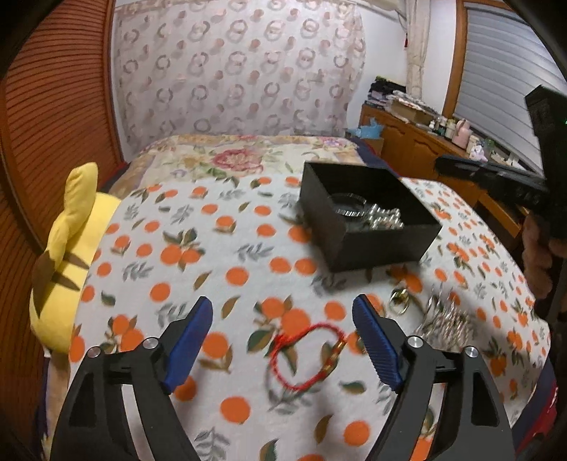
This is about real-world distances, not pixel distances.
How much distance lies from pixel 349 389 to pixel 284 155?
1.11 metres

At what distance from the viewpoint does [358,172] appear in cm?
27.0

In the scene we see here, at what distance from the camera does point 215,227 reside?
0.778 feet

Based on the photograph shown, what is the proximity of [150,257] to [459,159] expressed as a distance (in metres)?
0.31

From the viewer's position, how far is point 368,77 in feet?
5.37

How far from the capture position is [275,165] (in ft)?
3.27

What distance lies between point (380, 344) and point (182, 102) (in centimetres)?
210.6

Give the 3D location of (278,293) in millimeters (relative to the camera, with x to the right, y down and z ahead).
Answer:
(-4, 45, 185)

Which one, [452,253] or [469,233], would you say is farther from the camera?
[469,233]

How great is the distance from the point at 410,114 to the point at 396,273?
1805 mm

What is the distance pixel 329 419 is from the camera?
0.11m

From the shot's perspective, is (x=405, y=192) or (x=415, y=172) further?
(x=415, y=172)

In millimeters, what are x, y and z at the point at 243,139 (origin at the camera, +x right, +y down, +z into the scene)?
(-241, -620, 1211)

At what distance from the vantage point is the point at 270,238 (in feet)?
0.76

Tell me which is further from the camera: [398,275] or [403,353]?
[398,275]

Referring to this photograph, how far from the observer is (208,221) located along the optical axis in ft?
0.80

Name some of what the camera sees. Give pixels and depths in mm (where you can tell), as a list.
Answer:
- blurred silvery chain (447,319)
- red string bracelet (305,355)
- gold ring (400,301)
- orange-print blanket (227,255): 210 mm

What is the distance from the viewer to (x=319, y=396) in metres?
0.12
